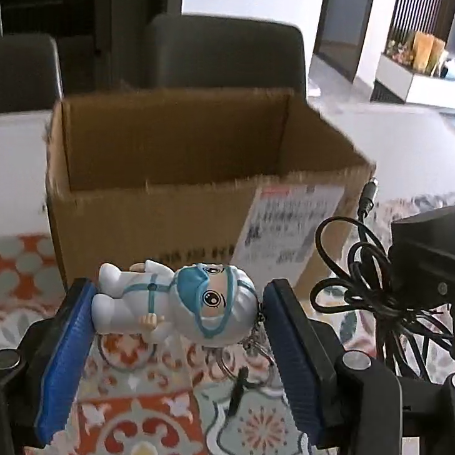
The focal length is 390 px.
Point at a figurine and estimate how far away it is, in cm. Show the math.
Location: (207, 302)
Opposite edges: (93, 298), (258, 308)
Apparent span = sqrt((258 - 93)^2 + (308 - 298)^2) = 165 px
Actual span ≈ 4.9 cm
Distance from the camera = focal length * actual span / apparent span = 390 * 4.9 / 165 = 11.6 cm
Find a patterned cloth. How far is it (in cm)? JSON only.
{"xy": [147, 441], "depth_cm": 24.3}
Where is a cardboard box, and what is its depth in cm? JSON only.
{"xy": [158, 175], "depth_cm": 39.6}
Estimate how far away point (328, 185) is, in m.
0.259
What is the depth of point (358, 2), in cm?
310.8
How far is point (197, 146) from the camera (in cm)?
38.6
